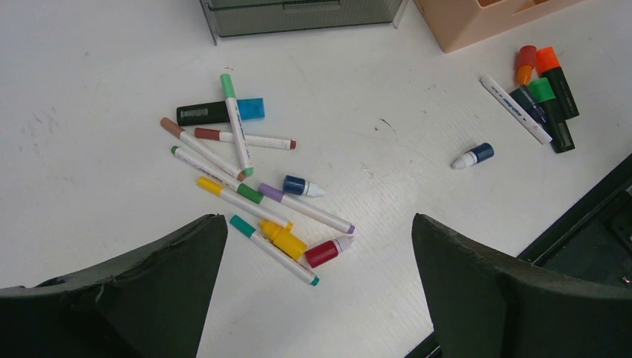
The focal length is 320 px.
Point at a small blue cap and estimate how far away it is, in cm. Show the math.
Pixel: (251, 106)
Opposite edges: (239, 109), (264, 108)
Apparent size = sqrt((264 - 239)^2 + (109 - 108)^2) = 25 px
Real size: about 3.0 cm
Distance = focal length * real size / apparent size = 320 * 3.0 / 25 = 38.4 cm
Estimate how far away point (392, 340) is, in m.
0.365
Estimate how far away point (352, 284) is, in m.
0.374
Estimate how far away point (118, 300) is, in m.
0.072
